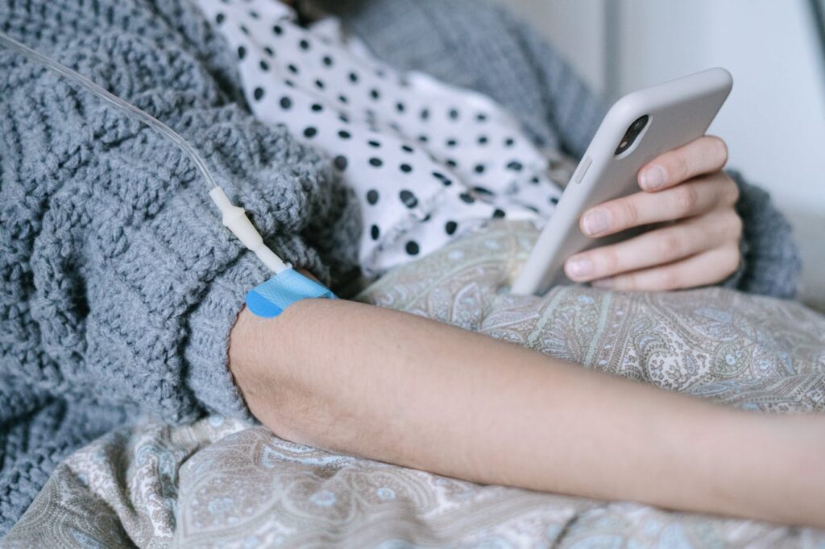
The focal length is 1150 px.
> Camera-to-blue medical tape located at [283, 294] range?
0.516m
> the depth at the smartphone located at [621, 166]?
0.564m
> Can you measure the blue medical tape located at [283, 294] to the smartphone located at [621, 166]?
0.178m
